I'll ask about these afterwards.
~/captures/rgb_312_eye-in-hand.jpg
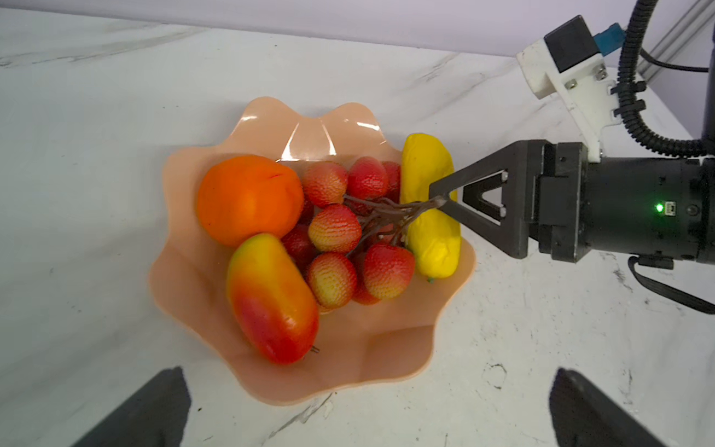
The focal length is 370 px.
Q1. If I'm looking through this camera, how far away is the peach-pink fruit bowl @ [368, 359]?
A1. 27.6 centimeters

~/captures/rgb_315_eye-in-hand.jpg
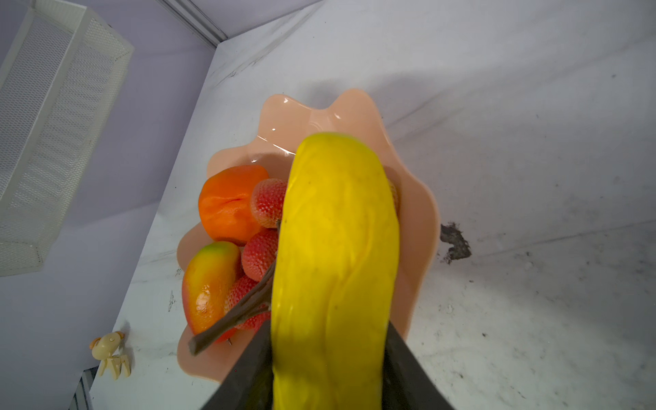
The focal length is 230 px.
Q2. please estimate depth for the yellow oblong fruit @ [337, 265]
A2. 6.7 centimeters

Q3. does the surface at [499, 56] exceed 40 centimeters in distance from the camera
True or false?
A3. False

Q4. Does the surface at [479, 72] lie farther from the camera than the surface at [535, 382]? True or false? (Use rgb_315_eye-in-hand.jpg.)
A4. True

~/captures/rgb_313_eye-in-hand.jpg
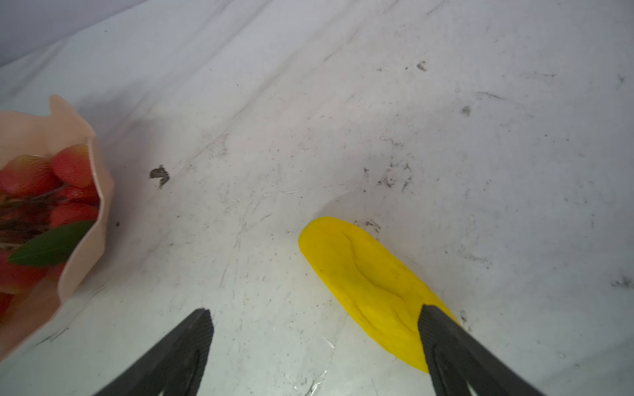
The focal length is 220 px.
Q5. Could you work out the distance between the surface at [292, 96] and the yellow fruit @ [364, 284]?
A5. 18.6 centimeters

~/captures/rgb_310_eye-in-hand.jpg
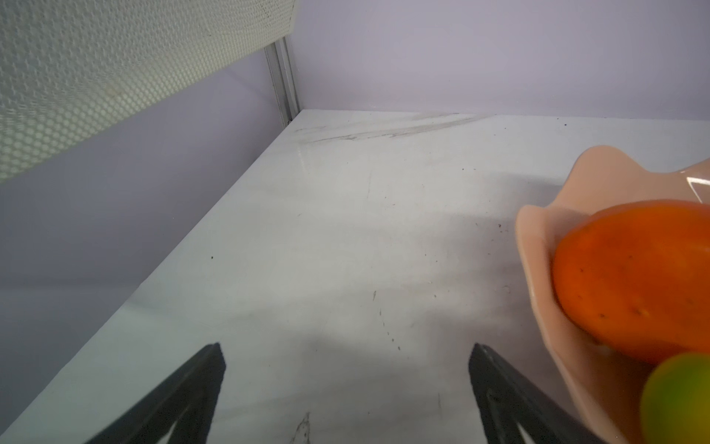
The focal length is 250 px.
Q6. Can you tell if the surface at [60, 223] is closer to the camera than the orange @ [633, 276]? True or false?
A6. False

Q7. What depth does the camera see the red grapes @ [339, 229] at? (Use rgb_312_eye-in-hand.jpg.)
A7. 27.9 centimeters

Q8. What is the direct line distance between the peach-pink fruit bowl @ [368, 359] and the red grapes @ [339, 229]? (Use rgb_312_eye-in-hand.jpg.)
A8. 8.9 centimeters

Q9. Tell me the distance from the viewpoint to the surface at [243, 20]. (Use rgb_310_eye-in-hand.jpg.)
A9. 17.5 centimeters

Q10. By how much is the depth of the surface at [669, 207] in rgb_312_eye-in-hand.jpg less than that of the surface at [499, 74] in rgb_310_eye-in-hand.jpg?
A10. 16.9 centimeters

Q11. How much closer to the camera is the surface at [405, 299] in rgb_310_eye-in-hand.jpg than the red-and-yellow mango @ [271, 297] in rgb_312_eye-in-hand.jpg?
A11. 5.5 centimeters

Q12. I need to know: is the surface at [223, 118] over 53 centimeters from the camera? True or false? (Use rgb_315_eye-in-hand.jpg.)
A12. False

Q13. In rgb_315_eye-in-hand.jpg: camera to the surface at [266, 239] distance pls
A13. 17.1 centimeters

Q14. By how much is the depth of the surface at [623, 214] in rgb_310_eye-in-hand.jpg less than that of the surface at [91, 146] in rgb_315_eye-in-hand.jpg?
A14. 20.7 centimeters

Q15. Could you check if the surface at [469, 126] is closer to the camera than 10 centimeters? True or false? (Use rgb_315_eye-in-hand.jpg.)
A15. False

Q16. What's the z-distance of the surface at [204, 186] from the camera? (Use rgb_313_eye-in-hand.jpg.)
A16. 24.4 centimeters

